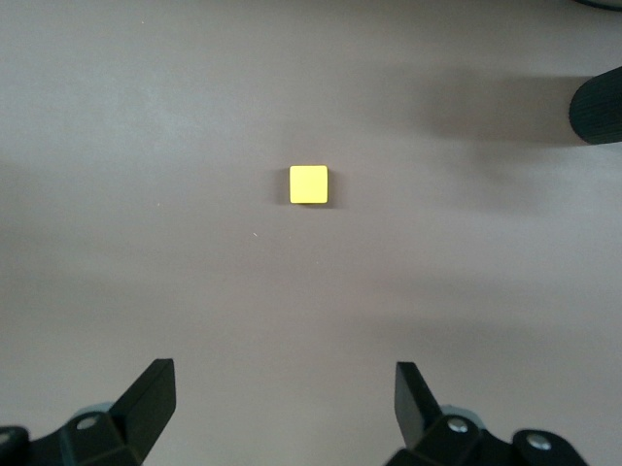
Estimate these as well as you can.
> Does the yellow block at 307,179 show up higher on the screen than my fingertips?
yes
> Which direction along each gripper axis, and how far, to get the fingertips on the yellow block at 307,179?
right 6 mm / up 94 mm / forward 353 mm
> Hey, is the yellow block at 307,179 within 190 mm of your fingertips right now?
no
